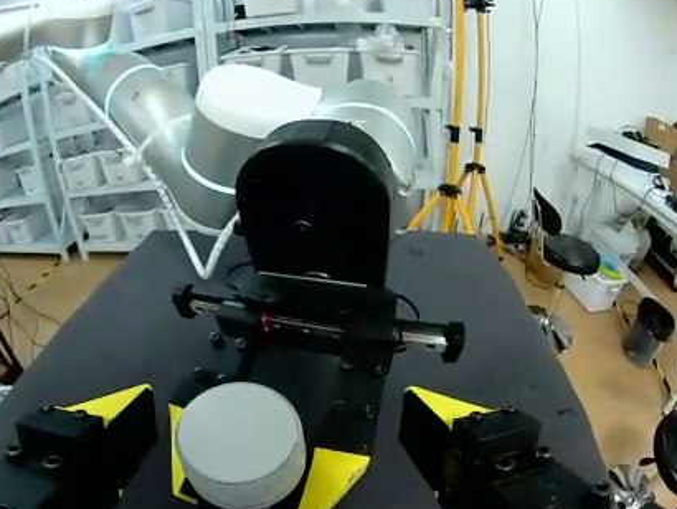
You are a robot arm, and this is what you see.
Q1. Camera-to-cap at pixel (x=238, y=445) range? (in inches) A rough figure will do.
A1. 3 inches

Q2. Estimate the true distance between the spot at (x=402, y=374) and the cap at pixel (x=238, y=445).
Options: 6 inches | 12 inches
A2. 12 inches

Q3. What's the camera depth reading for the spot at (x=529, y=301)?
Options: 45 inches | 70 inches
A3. 70 inches

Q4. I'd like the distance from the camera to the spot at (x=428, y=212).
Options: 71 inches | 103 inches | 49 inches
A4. 71 inches

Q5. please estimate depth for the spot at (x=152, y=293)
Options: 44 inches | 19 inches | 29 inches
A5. 19 inches

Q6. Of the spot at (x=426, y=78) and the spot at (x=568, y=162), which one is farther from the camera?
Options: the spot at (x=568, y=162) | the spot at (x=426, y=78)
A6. the spot at (x=568, y=162)

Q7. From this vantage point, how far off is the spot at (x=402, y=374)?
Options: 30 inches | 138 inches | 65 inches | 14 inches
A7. 14 inches

